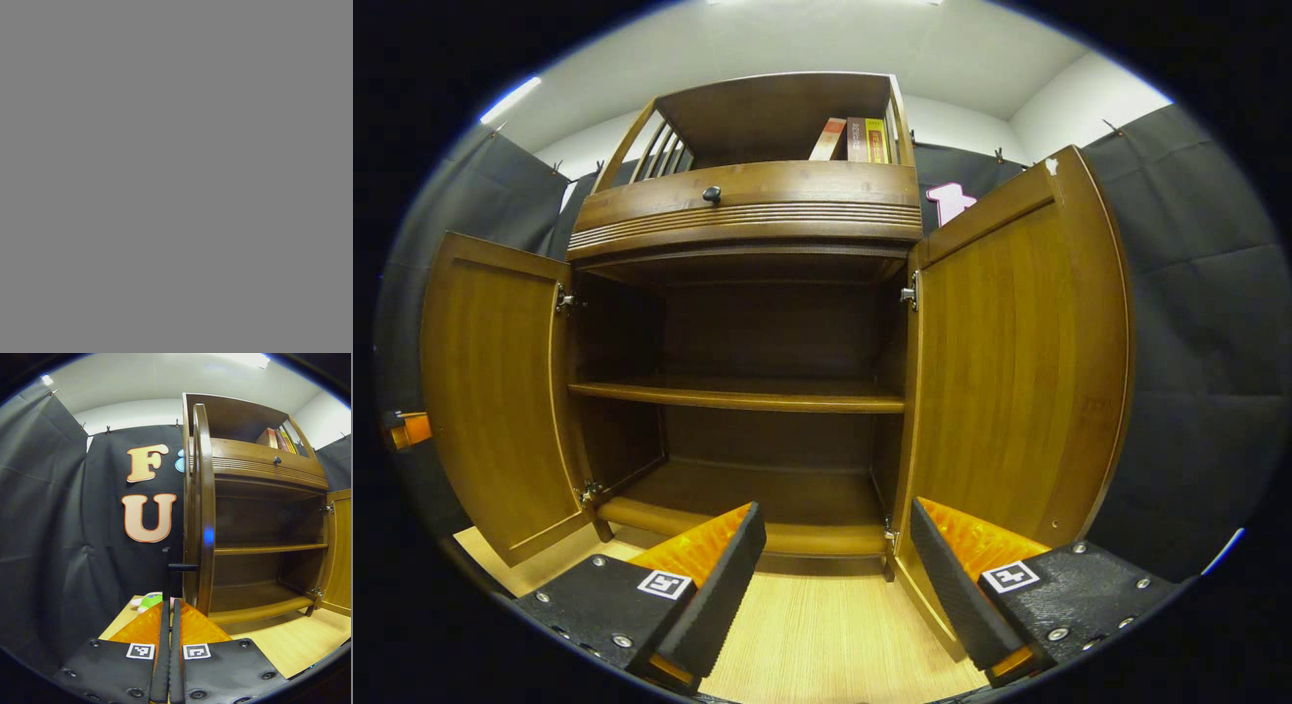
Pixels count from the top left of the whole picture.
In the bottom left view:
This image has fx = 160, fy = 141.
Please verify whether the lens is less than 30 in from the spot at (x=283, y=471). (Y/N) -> Y
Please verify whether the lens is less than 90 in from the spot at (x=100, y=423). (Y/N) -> Y
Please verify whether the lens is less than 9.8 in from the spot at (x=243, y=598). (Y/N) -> N
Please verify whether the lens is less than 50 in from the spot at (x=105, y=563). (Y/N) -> Y
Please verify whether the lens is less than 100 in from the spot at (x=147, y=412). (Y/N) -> Y
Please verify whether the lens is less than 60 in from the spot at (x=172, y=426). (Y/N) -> Y
